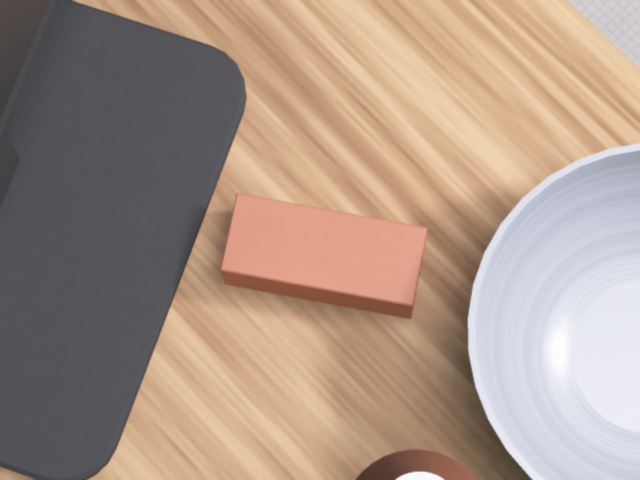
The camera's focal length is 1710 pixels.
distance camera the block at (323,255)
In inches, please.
30.2 in.
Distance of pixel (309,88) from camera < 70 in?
Yes.
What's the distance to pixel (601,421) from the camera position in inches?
30.4 in.
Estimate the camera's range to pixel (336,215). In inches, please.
30.4 in.
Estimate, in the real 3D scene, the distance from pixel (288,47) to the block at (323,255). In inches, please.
4.6 in.
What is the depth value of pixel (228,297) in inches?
31.3 in.
